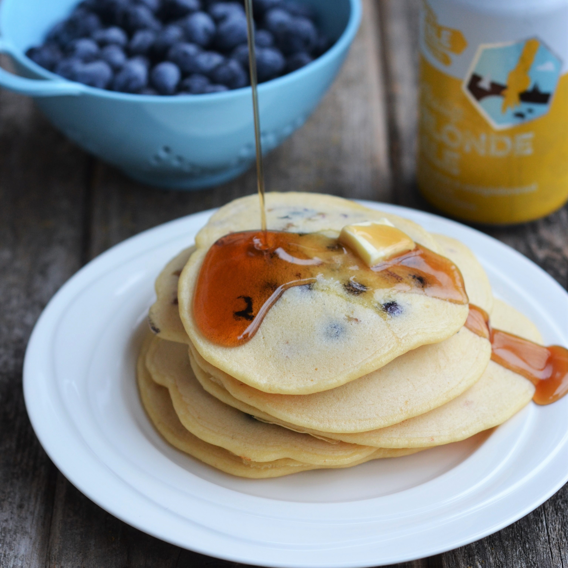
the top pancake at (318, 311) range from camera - 14.0 in.
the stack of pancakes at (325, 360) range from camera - 13.6 in.
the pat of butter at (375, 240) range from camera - 14.6 in.
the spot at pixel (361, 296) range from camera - 14.2 in.
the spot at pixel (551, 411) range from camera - 14.6 in.
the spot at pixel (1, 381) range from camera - 17.1 in.
